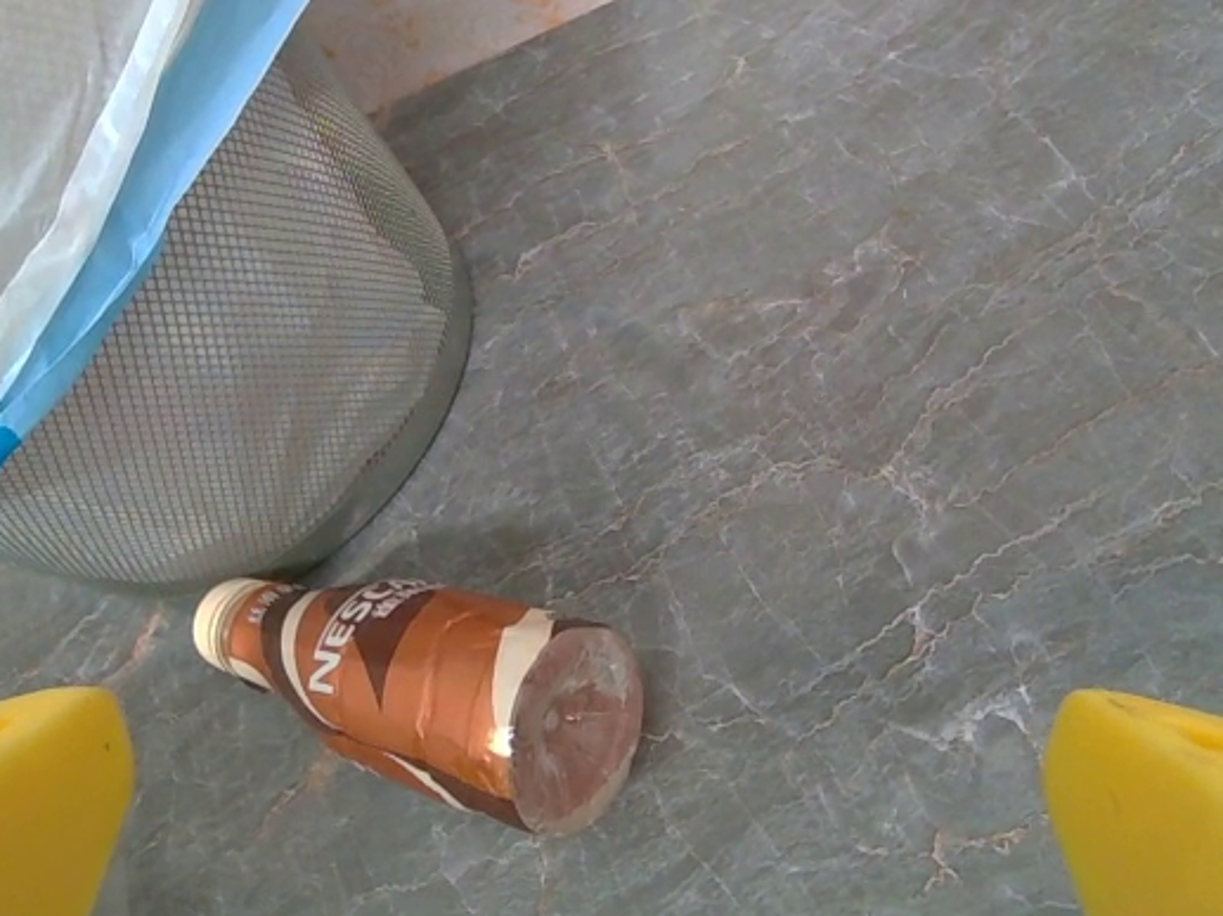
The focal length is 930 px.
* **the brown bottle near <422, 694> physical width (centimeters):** 5.1
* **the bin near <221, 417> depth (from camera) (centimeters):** 28.6
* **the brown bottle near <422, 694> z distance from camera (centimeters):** 23.0
